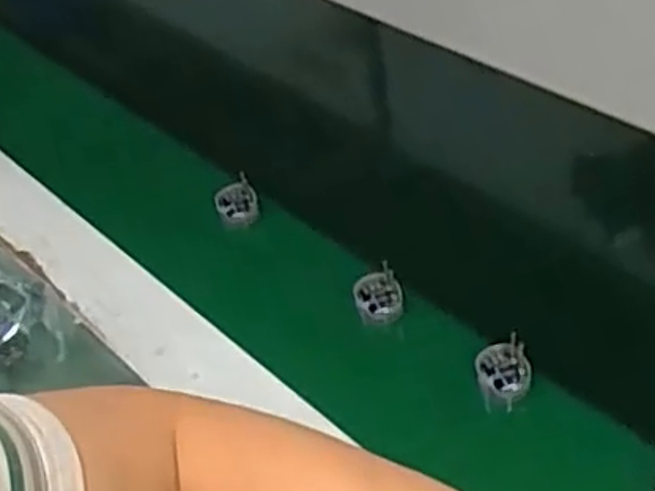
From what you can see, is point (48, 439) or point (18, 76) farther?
point (18, 76)

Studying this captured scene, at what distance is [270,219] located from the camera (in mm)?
590

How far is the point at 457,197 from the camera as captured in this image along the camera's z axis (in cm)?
104.2

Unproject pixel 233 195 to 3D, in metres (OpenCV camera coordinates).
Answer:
(-0.060, -0.032, 0.594)

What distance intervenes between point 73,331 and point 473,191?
58.8 cm

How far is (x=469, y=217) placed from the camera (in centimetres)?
103.5

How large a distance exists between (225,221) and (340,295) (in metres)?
0.099

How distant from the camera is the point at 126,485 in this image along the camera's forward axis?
360 mm

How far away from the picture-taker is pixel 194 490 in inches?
13.92

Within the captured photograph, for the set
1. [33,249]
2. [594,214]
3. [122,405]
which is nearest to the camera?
[122,405]

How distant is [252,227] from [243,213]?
0.015m

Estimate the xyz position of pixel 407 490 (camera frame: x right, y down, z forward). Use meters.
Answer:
(0.031, 0.097, 0.359)

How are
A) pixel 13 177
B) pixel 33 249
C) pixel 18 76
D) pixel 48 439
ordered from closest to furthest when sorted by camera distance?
pixel 48 439 < pixel 33 249 < pixel 13 177 < pixel 18 76

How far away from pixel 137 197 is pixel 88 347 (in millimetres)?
125

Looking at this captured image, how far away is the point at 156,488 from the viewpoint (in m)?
0.363

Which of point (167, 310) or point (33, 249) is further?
point (33, 249)

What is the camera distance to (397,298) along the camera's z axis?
0.512 meters

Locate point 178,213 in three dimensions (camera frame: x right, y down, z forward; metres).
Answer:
(-0.095, -0.021, 0.589)

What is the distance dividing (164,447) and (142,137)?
0.349m

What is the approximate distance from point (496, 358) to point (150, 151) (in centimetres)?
30.6

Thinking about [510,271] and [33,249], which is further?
[510,271]

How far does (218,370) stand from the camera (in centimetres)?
50.4

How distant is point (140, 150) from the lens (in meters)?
0.651
